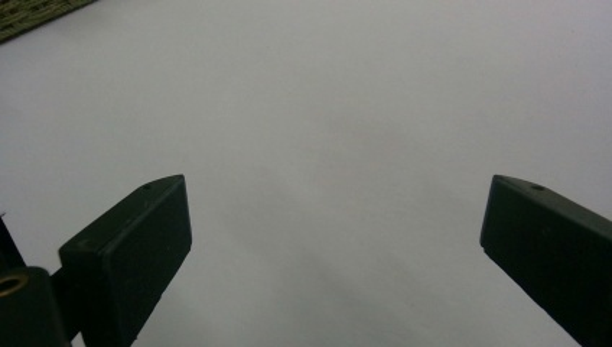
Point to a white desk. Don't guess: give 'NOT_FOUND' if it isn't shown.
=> [339, 101]
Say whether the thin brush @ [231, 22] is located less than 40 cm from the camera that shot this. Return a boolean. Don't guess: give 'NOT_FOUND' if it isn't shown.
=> NOT_FOUND
